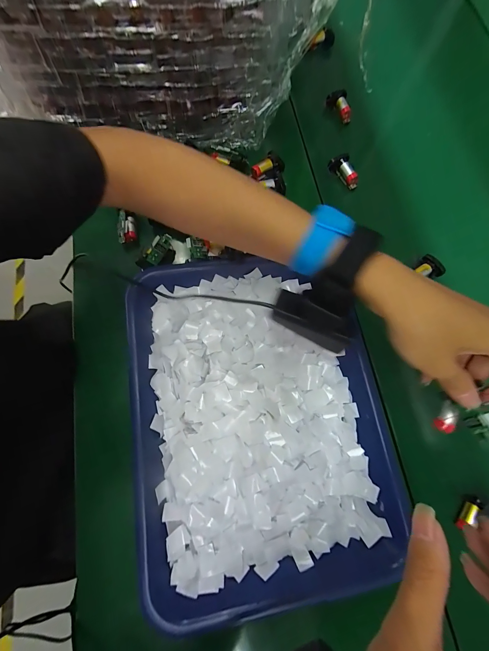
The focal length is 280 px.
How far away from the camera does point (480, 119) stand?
736 mm

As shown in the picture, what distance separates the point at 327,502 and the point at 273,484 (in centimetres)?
5.9

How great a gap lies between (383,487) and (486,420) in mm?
116

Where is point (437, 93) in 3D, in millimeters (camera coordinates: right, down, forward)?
(497, -596, 709)

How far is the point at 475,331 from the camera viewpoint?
0.590 feet

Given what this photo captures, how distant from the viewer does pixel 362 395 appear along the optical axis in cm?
30.0

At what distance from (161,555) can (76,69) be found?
476 millimetres

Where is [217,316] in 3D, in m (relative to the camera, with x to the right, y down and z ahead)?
(-0.031, -0.011, 0.317)

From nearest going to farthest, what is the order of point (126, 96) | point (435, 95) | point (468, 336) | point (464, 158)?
point (468, 336)
point (126, 96)
point (435, 95)
point (464, 158)

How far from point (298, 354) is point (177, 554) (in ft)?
0.737

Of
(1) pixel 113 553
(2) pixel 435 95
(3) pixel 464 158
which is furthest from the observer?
(3) pixel 464 158

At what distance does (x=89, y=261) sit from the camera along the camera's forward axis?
0.348 m

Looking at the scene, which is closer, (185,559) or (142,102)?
(185,559)

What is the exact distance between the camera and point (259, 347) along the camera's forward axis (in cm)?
31.5

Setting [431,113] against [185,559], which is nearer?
[185,559]

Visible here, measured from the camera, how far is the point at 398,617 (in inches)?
5.38

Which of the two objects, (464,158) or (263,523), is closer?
(263,523)

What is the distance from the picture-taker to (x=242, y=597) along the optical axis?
24.1 centimetres

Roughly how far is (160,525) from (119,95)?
47.3cm

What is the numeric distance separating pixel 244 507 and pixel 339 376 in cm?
16.6

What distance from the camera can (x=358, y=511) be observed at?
0.919 ft

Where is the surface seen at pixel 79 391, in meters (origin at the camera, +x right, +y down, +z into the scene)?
(-0.198, 0.079, 0.330)

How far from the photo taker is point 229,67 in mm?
303
